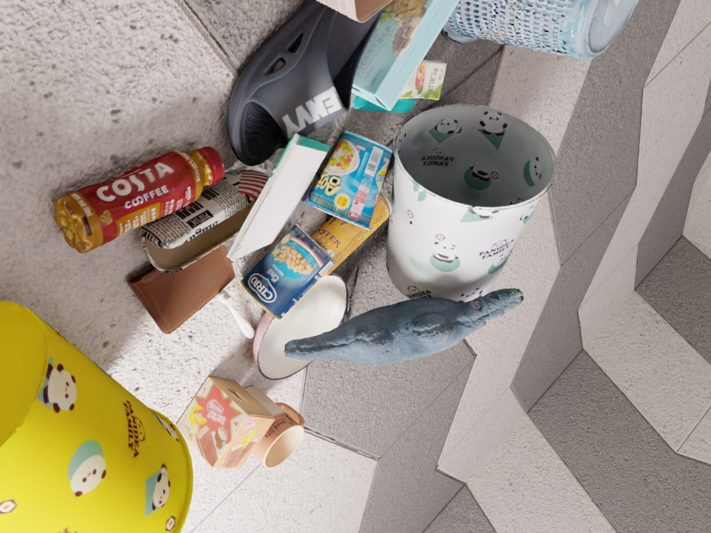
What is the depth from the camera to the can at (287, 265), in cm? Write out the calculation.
Edges: (316, 242), (257, 302)
Physical span across the view ≈ 11.2 cm
Span in pixels = √((316 - 257)² + (302 - 242)²) = 84 px
Focal length ≈ 680 px
Depth = focal length · physical span / span in pixels = 680 · 11.2 / 84 = 90.7 cm
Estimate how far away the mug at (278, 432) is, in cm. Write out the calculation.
Edges: (256, 387), (266, 467)
Physical span across the view ≈ 12.8 cm
Span in pixels = √((266 - 256)² + (467 - 387)²) = 81 px
Depth = focal length · physical span / span in pixels = 680 · 12.8 / 81 = 107.5 cm
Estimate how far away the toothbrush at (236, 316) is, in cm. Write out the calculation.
Edges: (220, 291), (252, 338)
Physical span across the view ≈ 7.7 cm
Span in pixels = √((252 - 220)² + (338 - 291)²) = 57 px
Depth = focal length · physical span / span in pixels = 680 · 7.7 / 57 = 91.9 cm
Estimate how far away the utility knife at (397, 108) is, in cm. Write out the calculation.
Edges: (352, 104), (414, 106)
Physical span across the view ≈ 8.4 cm
Span in pixels = √((414 - 352)² + (106 - 104)²) = 62 px
Depth = focal length · physical span / span in pixels = 680 · 8.4 / 62 = 92.1 cm
